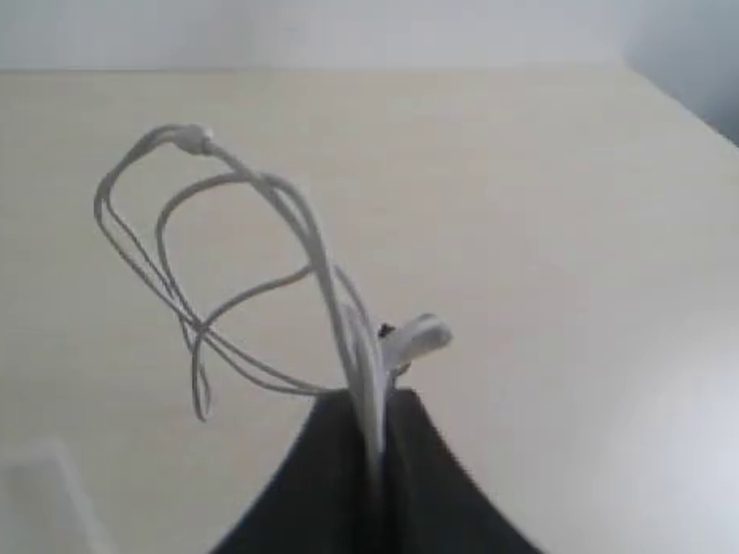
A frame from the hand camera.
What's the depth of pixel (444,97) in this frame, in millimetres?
Roughly 816 mm from the viewpoint.
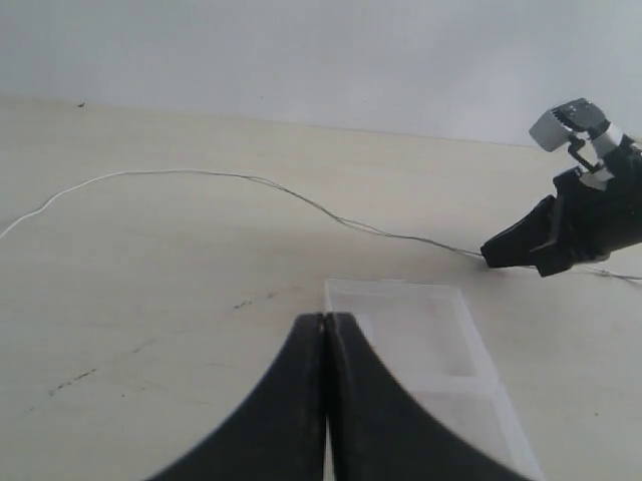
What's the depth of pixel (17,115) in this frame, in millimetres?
Roughly 609 mm from the viewpoint.
